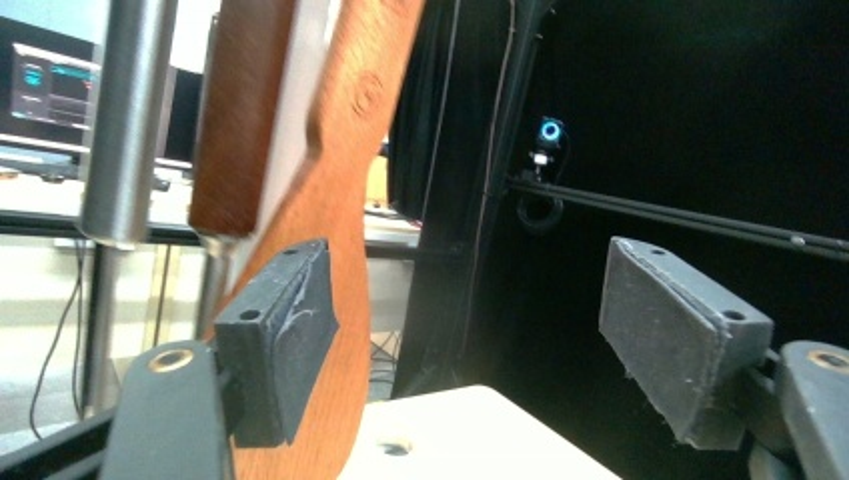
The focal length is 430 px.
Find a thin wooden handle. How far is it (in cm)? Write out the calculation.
Position in the image: (255, 21)
Edges: (205, 109), (272, 121)
Size in the image = √((272 - 205)² + (121 - 109)²) = 68 px
Actual size ≈ 1.5 cm
Depth = focal length × actual size / size in the image = 430 × 1.5 / 68 = 9.5 cm
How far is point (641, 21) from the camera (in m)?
1.198
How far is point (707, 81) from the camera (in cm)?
107.2
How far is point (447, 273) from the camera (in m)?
1.496
